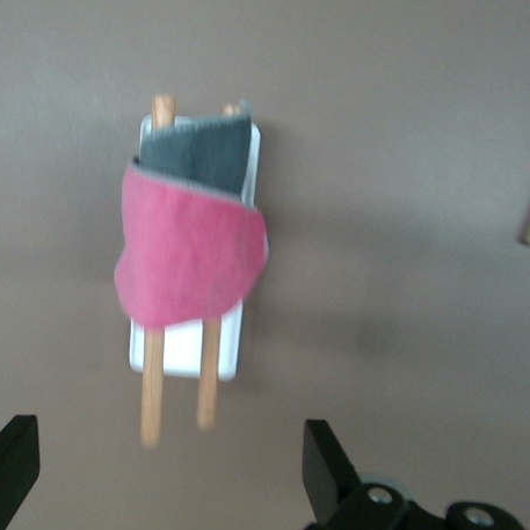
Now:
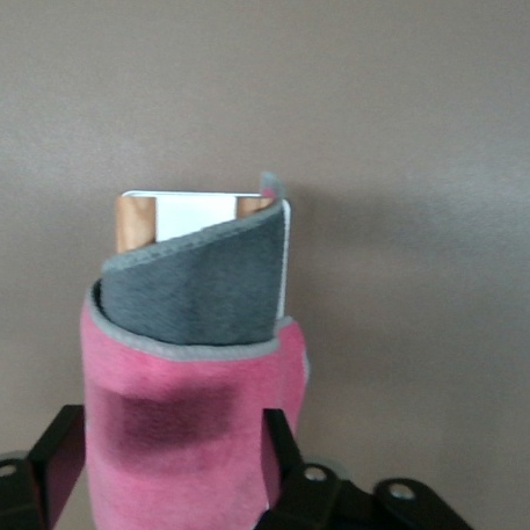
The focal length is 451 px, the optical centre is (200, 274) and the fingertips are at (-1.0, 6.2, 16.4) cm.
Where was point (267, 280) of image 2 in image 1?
[237, 159]
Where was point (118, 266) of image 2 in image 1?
[152, 138]
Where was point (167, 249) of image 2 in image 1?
[180, 130]
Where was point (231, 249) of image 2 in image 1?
[216, 135]
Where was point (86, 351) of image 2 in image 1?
[124, 194]
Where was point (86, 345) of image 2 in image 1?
[125, 189]
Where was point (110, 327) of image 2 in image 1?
[146, 169]
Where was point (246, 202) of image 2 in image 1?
[227, 107]
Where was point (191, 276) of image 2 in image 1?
[193, 146]
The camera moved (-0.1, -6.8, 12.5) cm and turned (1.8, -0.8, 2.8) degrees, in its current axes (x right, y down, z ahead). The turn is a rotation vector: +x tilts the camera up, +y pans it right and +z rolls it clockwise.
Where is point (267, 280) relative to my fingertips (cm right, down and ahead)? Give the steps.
Same point in image 1: (237, 159)
Lens distortion: small
Without the rotation = (237, 159) rotated by (-1.8, 0.8, -2.8) degrees = (238, 172)
Parallax in y = 172 - 280 = -108 px
Pixels from centre = 172 - 274 = -102 px
Depth = (focal length · move down - pixels from centre · move ahead) / parallax = (451 · (-6.8) - (-102) · 12.5) / (-108) = (-3066.8 - (-1275)) / (-108) = -1791.8 / (-108) = 16.6 cm
Right of the camera = (x - centre x) · depth / focal length = (267 - 200) · 16.6 / 451 = 2.5 cm
Down from the camera = (y - centre y) · depth / focal length = (280 - 274) · 16.6 / 451 = 0.2 cm
Offset = (right, down, depth) - fingertips = (2.5, 0.2, 16.6) - (-1.0, 6.2, 16.4) = (3.5, -6.0, 0.2) cm
Would closing now pinch that exact spot? no
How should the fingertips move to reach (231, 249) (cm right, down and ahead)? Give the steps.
Same point in image 1: (216, 135)
Lens distortion: small
Without the rotation = (216, 135) rotated by (-1.8, 0.8, -2.8) degrees = (216, 150)
Parallax in y = 150 - 249 = -99 px
Pixels from centre = 150 - 274 = -124 px
Depth = (focal length · move down - pixels from centre · move ahead) / parallax = (451 · (-6.8) - (-124) · 12.5) / (-99) = (-3066.8 - (-1550)) / (-99) = -1516.8 / (-99) = 15.3 cm
Right of the camera = (x - centre x) · depth / focal length = (231 - 200) · 15.3 / 451 = 1.1 cm
Down from the camera = (y - centre y) · depth / focal length = (249 - 274) · 15.3 / 451 = -0.8 cm
Offset = (right, down, depth) - fingertips = (1.1, -0.8, 15.3) - (-1.0, 6.2, 16.4) = (2.1, -7.0, -1.1) cm
Would closing now pinch that exact spot? no
